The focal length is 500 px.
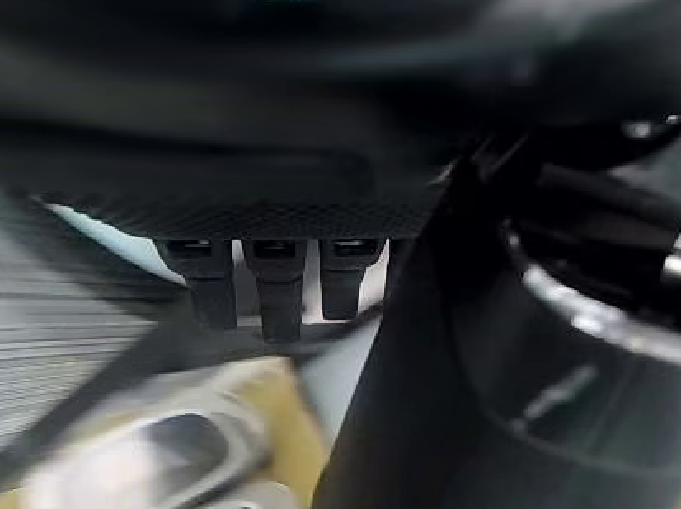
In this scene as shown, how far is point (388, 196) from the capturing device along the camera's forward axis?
71mm

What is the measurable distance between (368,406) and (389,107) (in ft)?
0.135

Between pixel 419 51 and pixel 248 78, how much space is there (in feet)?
0.057

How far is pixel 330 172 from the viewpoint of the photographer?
0.064m

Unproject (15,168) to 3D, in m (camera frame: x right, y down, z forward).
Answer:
(-0.041, -0.011, 0.065)

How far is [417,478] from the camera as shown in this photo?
0.062 m

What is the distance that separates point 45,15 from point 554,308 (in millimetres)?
58

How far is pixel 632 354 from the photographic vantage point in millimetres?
50

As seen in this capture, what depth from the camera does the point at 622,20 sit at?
4.8cm

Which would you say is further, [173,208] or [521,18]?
[173,208]

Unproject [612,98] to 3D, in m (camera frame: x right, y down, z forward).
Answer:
(0.029, -0.017, 0.055)

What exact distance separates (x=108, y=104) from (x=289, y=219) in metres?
0.034

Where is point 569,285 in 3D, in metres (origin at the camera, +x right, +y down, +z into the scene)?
(0.026, 0.004, 0.056)

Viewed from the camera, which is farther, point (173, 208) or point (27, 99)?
point (173, 208)

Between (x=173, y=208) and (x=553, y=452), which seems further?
(x=173, y=208)

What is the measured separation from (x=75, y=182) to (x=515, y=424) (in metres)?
0.062

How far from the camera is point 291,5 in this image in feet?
0.157

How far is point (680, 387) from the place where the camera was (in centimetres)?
5.1

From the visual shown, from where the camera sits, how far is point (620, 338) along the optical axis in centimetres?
5.1

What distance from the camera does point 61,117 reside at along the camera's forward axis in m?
0.057
